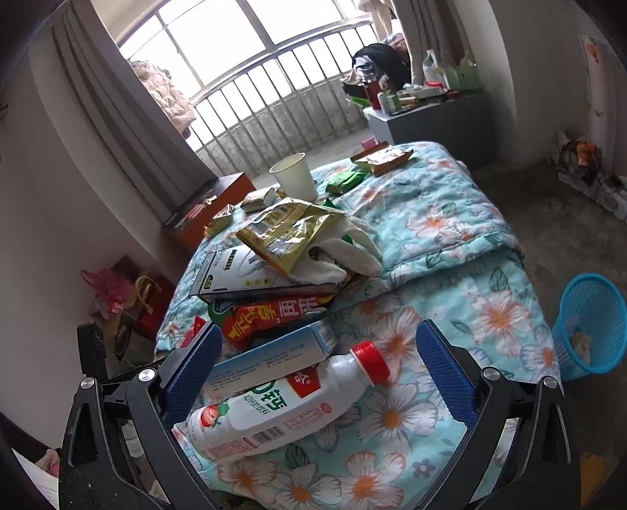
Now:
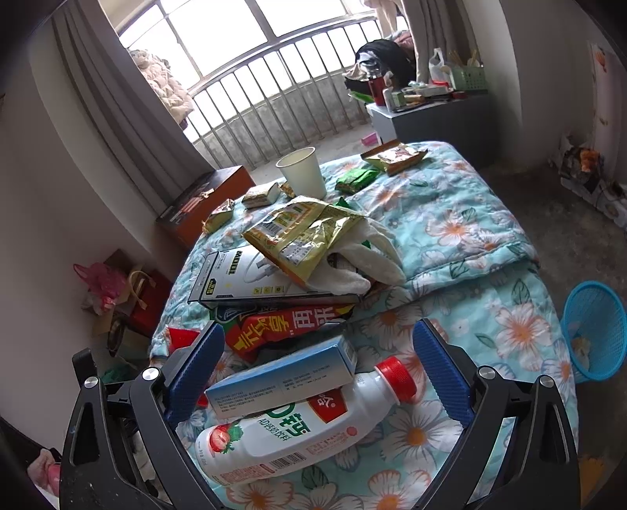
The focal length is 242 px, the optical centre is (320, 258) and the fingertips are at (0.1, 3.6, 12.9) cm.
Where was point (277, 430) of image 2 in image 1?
[259, 405]
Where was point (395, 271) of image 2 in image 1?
[373, 263]
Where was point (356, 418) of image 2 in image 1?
[329, 394]
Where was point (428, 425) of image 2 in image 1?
[404, 407]
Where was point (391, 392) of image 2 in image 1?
[364, 373]
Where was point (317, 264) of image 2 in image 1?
[298, 257]
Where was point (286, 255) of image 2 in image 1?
[271, 250]
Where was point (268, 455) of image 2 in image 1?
[250, 428]
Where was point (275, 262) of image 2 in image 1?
[263, 256]
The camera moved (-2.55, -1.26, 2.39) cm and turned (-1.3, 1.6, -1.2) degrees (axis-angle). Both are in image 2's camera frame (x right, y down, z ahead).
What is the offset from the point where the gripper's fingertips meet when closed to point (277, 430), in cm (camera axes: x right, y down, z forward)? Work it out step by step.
In image 1: (259, 405)
Lens distortion: too large to triangulate
Depth by eye ≈ 14.4 cm
Right of the camera ≈ -3.2 cm
Down from the camera ≈ 12.8 cm
Offset = (right, down, depth) - fingertips = (-3.2, 12.8, 14.4) - (0.1, 3.6, 12.9) = (-3.3, 9.2, 1.5) cm
Between the fingers? no
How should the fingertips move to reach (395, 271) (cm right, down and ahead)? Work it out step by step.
In image 1: (373, 263)
Lens distortion: too large to triangulate
Depth by eye ≈ 22.9 cm
Right of the camera ≈ 7.4 cm
Down from the camera ≈ 1.3 cm
Offset = (right, down, depth) - fingertips = (7.4, 1.3, 22.9) - (0.1, 3.6, 12.9) = (7.3, -2.3, 10.0) cm
Between the fingers? no
